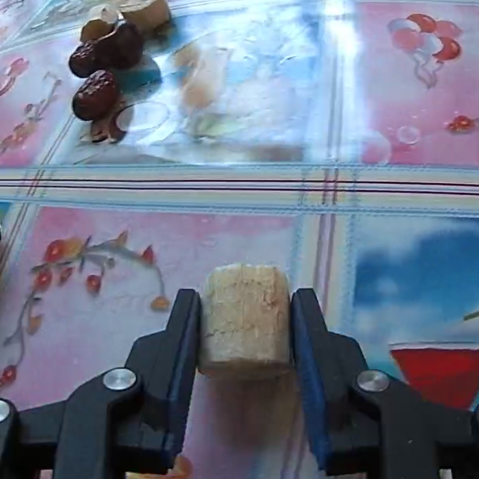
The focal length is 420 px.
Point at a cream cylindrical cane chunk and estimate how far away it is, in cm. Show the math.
Position in the image: (245, 300)
Edge pixels: (243, 264), (243, 378)
Size in pixels = 378 - 264 = 114 px
Real size ≈ 3.1 cm
Distance = focal length × real size / size in pixels = 420 × 3.1 / 114 = 11.4 cm
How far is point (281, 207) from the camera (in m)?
0.146
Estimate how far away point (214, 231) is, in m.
0.148
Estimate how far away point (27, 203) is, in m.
0.181
